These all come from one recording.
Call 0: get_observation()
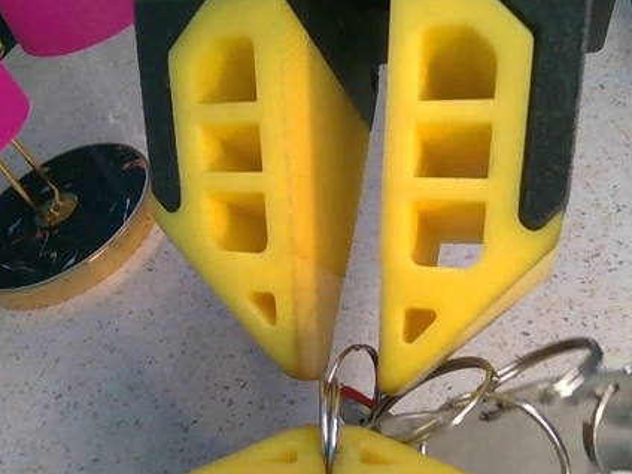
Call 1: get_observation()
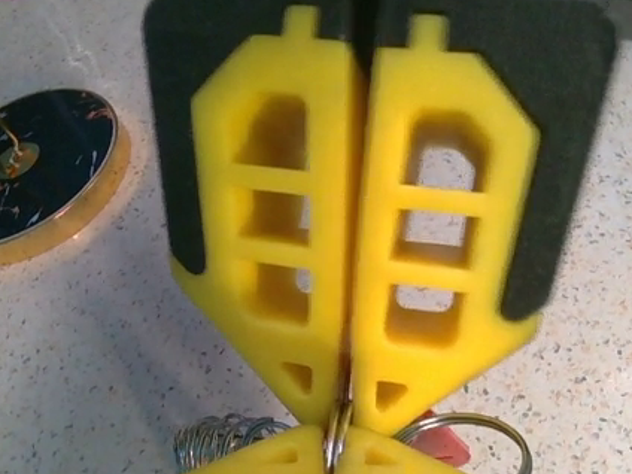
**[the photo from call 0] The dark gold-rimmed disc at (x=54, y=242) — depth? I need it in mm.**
About 412 millimeters

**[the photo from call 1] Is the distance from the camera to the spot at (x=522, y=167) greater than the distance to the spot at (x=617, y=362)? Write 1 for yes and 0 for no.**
0

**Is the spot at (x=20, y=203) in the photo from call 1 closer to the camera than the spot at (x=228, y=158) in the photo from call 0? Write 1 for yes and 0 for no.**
0

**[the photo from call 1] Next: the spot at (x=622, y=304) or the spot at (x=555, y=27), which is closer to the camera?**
The spot at (x=555, y=27)

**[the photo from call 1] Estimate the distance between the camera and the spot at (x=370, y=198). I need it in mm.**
About 75 millimeters

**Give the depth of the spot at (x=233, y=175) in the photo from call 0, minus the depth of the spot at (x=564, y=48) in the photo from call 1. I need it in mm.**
32 millimeters

